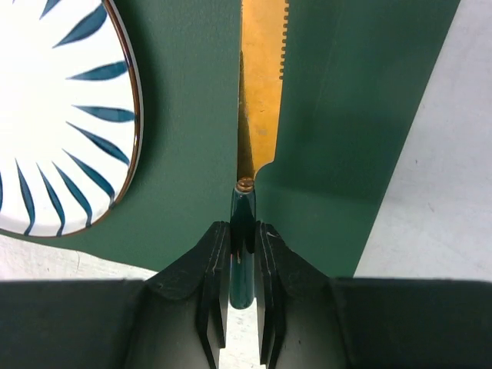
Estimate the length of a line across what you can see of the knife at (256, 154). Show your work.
Actual span ≈ 1.5 cm
Edge pixels: (237, 153), (274, 155)
Span in pixels = √((274 − 237)² + (155 − 153)²) = 37 px
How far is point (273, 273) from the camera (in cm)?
8.1
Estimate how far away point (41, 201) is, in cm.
21.5
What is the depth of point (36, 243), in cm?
25.0
